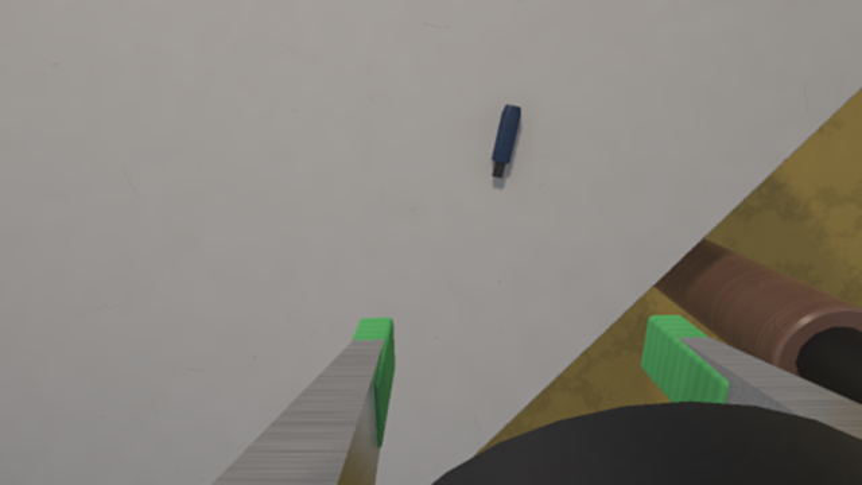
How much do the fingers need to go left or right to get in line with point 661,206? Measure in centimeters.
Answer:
Right by 15.9 centimeters
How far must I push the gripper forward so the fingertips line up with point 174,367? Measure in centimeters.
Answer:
22.9 centimeters
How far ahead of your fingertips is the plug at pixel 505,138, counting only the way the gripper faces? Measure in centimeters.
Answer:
20.5 centimeters
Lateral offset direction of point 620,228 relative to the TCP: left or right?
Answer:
Right
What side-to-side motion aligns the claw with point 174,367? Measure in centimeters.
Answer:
Left by 27.6 centimeters
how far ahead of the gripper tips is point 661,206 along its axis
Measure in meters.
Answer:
0.214 meters
